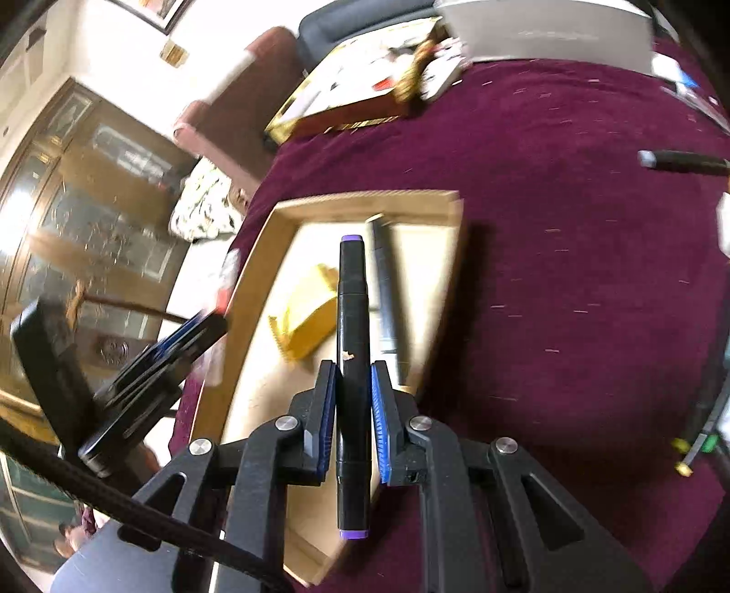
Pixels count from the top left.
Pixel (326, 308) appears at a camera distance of 20.6 centimeters.
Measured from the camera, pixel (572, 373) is 12.3 centimeters away.
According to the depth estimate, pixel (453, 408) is 15.9 centimeters from the camera.
